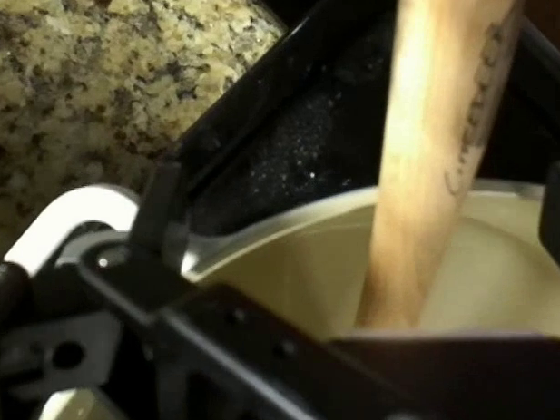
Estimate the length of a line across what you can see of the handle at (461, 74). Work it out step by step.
Physical size ≈ 2.1 cm
Endpoints: (392, 65), (505, 80)
Size in the image = sqrt((505 - 392)^2 + (80 - 65)^2) = 114 px
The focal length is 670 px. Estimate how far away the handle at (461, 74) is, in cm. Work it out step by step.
Distance from the camera = focal length * physical size / size in the image = 670 * 2.1 / 114 = 12.3 cm
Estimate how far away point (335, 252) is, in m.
0.238
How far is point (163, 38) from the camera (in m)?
0.328
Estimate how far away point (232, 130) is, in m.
0.271
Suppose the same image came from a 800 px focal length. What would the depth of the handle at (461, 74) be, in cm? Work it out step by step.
Distance from the camera = focal length * physical size / size in the image = 800 * 2.1 / 114 = 14.7 cm
